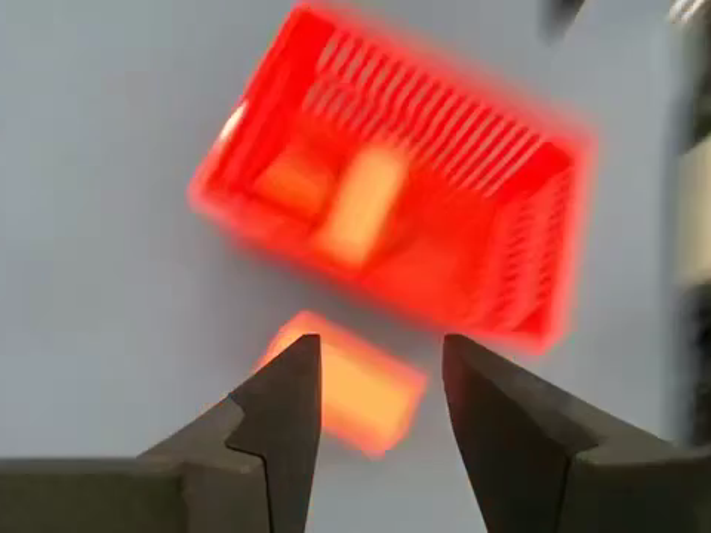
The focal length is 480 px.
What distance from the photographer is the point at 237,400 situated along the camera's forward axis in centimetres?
7.1

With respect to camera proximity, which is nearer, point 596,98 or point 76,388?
point 76,388

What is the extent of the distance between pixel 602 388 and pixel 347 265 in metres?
0.18

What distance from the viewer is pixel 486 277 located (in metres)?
0.27

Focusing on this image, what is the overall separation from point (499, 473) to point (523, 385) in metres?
0.01

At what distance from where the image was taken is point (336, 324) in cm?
25.0

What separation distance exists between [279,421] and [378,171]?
19.9 cm

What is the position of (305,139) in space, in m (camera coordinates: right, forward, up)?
(-0.027, 0.264, 0.069)

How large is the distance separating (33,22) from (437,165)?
0.752 ft

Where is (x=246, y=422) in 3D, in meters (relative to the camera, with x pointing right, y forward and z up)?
(-0.015, 0.063, -0.021)

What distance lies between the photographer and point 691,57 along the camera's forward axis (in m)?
0.42

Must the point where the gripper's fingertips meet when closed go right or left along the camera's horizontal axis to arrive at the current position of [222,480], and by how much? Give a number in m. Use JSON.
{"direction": "left", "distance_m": 0.019}

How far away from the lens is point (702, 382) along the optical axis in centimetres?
32.4

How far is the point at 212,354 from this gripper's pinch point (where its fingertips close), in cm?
14.0

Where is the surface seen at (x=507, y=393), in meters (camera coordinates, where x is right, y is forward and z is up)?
(0.023, 0.074, -0.019)

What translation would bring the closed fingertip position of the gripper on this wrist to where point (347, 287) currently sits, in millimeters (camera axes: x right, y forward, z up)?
(-11, 145, 9)

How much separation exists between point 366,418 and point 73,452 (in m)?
0.13

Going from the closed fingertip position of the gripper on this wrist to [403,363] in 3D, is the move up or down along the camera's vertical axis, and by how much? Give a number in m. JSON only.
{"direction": "down", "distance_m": 0.031}

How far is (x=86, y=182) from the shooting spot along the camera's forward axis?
0.756ft

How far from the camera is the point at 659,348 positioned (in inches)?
12.22

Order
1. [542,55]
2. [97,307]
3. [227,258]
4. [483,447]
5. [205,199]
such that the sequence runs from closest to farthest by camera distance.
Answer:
[483,447] < [205,199] < [97,307] < [227,258] < [542,55]

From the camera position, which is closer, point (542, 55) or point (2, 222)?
point (2, 222)

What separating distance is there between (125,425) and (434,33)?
30.6 centimetres

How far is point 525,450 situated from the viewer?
6.8 cm

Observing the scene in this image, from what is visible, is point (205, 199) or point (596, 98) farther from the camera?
point (596, 98)

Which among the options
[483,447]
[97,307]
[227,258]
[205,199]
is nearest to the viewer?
[483,447]

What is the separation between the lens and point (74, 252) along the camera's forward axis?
0.720 ft
